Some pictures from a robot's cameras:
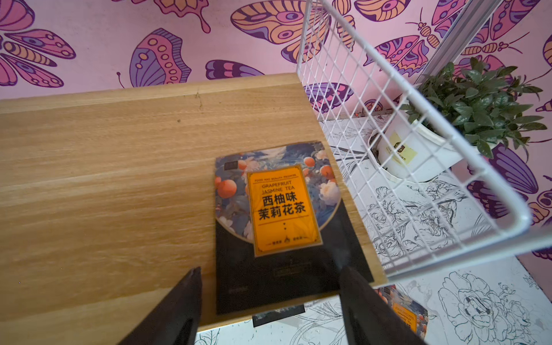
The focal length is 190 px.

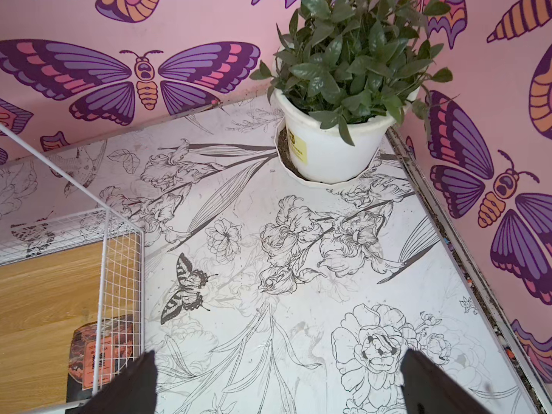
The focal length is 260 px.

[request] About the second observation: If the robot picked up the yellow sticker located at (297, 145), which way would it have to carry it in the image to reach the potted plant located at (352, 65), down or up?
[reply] up
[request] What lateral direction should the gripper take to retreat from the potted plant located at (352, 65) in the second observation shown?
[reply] left
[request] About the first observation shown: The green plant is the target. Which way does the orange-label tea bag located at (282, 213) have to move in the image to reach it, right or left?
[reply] right
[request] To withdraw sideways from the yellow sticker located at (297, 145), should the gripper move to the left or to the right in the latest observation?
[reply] left
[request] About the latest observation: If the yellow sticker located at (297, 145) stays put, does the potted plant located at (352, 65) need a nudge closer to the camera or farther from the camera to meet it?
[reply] farther
